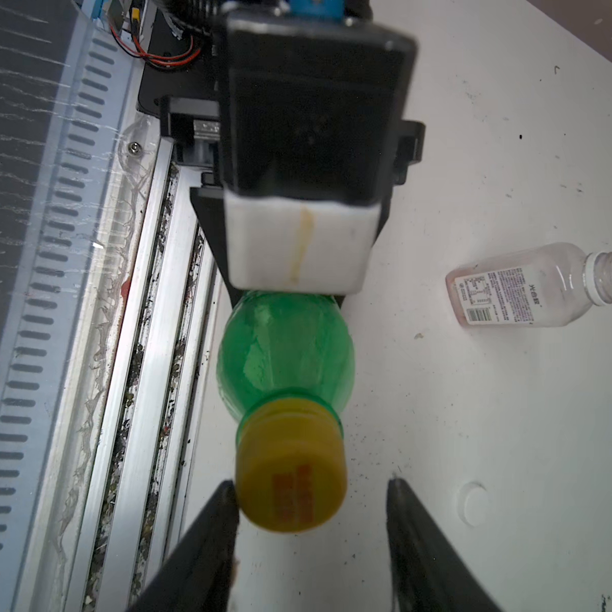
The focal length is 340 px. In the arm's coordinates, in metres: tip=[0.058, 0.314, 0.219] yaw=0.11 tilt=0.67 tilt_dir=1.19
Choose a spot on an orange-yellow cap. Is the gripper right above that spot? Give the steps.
Orange-yellow cap: pixel (291, 476)
Spot straight below the gripper: (315, 497)
Offset right in the image ≈ -0.009 m
Offset up in the image ≈ 0.009 m
Image right, in the arm's axes = (cos(yaw), sin(yaw)) = (cos(0.11), sin(0.11)) = (0.994, 0.110)
Image up, in the arm's axes = (-sin(yaw), cos(yaw)) = (-0.110, 0.994)
Move = offset right × image right + offset up × image up = -0.009 × (0.994, 0.110) + 0.009 × (-0.110, 0.994) = (-0.010, 0.008) m
New position = tip + move = (0.058, 0.314) + (-0.010, 0.008) = (0.048, 0.322) m
Length of the move = √((-0.010)² + 0.008²) = 0.013 m
Lined up (within 0.02 m)? 0.013 < 0.02, so yes
